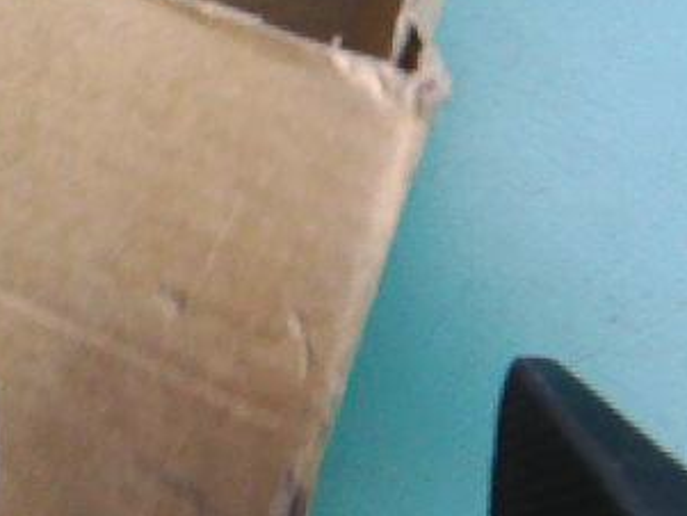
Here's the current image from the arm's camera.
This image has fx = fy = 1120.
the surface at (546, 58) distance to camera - 11.0 in
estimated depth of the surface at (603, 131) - 11.0 in
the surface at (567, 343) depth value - 11.0 in
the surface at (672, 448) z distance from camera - 10.9 in
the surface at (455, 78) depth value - 11.1 in
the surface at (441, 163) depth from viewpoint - 11.1 in
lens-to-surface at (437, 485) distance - 11.0 in
